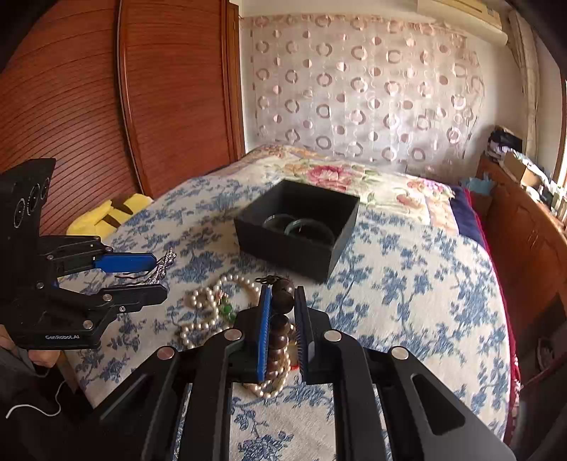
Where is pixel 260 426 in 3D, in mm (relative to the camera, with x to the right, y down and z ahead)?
(-18, 155, 131)

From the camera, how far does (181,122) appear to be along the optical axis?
3.008ft

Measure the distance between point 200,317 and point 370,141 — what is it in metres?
2.08

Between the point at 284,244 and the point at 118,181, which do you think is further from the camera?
the point at 118,181

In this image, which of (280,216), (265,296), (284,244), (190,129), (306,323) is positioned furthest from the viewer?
(190,129)

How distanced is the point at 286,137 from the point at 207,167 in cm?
120.8

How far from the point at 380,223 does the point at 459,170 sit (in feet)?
6.50

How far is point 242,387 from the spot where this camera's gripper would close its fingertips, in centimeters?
10.6

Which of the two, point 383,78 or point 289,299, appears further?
point 383,78

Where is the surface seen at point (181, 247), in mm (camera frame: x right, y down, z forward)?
(-153, 13, 308)

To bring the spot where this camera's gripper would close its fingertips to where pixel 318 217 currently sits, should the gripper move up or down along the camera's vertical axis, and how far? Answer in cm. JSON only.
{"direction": "up", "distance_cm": 7.0}

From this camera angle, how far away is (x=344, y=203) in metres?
0.31

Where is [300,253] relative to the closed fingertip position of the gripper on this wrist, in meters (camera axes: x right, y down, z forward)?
(0.019, -0.021, 0.110)

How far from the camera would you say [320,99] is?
5.694 feet

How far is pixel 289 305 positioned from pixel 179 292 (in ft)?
0.61

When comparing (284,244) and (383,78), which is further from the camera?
(383,78)

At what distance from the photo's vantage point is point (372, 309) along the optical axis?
21.9 cm

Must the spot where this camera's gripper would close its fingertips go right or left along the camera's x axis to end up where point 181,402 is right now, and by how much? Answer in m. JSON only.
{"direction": "left", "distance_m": 0.036}

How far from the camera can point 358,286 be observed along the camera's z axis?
0.25m

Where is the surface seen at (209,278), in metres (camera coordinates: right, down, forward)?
(-0.092, 0.049, 0.262)

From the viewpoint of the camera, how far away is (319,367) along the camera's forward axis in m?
0.07

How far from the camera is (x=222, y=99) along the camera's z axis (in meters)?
1.12

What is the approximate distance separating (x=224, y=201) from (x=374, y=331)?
34.0 centimetres

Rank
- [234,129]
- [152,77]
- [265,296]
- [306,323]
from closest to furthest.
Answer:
[306,323] < [265,296] < [152,77] < [234,129]

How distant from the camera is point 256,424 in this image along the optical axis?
0.434ft

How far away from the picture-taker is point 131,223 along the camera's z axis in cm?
36.6

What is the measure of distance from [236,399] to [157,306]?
147 mm
